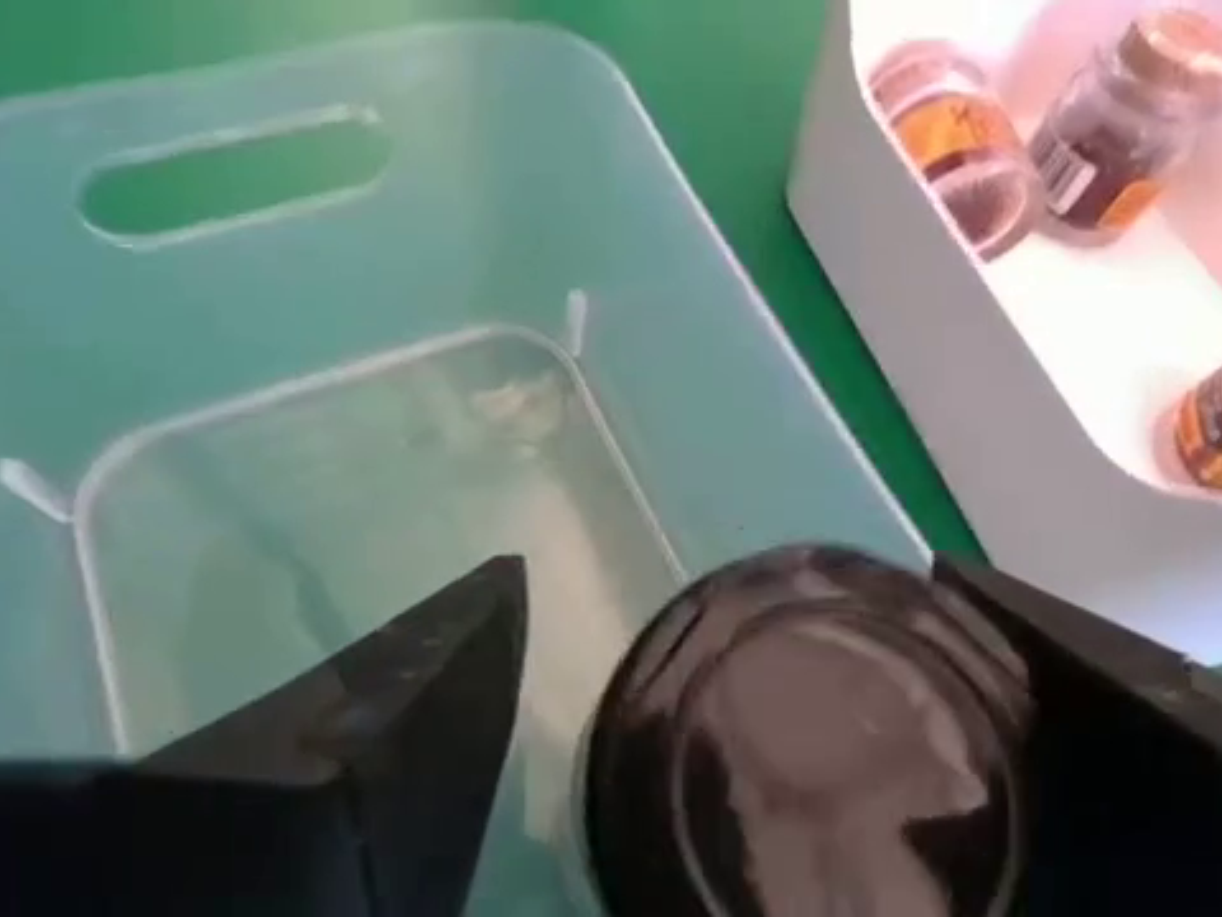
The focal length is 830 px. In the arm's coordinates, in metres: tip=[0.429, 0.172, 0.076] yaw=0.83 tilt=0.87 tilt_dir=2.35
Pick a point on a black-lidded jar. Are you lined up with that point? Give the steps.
Black-lidded jar: at (810, 739)
Going straight down, the gripper lands at: (684, 716)
Error right in the picture ≈ 0.001 m
Error up in the picture ≈ -0.023 m
Picture right, in the arm's axes = (cos(yaw), sin(yaw)) = (cos(0.83), sin(0.83)) = (0.675, 0.738)
Picture up, in the arm's axes = (-sin(yaw), cos(yaw)) = (-0.738, 0.675)
Move = error right · picture right + error up · picture up = 0.001 · (0.675, 0.738) + (-0.023) · (-0.738, 0.675) = (0.018, -0.015) m
Target = tip + move = (0.429, 0.172) + (0.018, -0.015) = (0.447, 0.157) m
Length of the move = √(0.018² + (-0.015)²) = 0.023 m
Lined up (within 0.02 m)? 0.023 ≥ 0.02, so no
